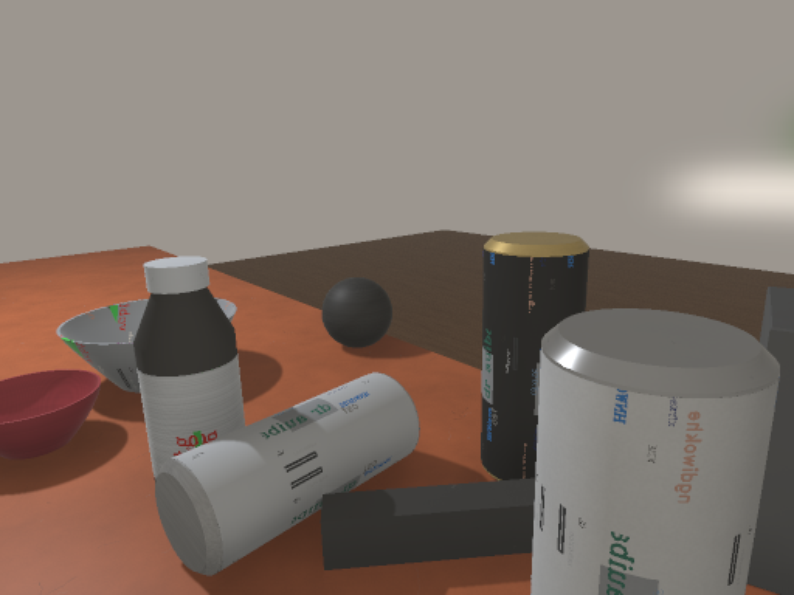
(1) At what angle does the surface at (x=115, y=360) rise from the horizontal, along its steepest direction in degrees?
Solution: 57
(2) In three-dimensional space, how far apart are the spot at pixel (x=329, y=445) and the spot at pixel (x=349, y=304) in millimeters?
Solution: 231
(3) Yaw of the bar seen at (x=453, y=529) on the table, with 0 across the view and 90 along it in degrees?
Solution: 5
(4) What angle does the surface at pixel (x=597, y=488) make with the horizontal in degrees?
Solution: 90
